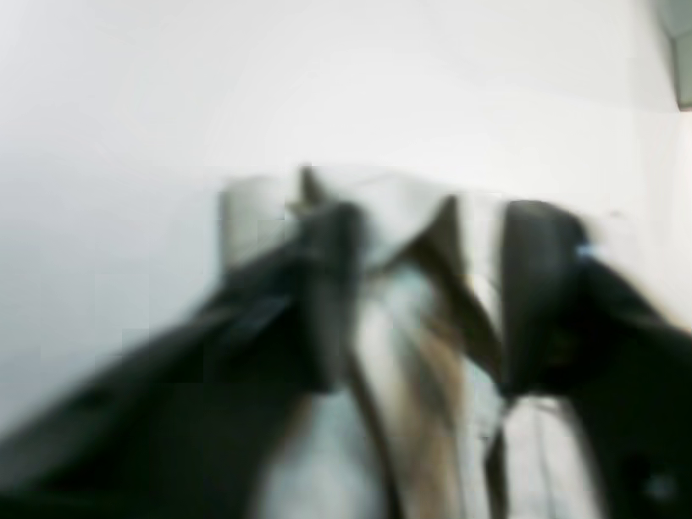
Measured in 3D, the distance from the point at (16, 402) to the point at (280, 140) is 10 centimetres.
Of the point at (454, 65) and the point at (25, 81), the lower depth value goes to the point at (25, 81).
The point at (401, 30) is farther from the camera than the point at (18, 181) by 9 centimetres.
distance from the point at (454, 65) to the point at (190, 218) is roughly 16 centimetres
Relative to the camera, the point at (16, 402) sits at a depth of 11 centimetres.
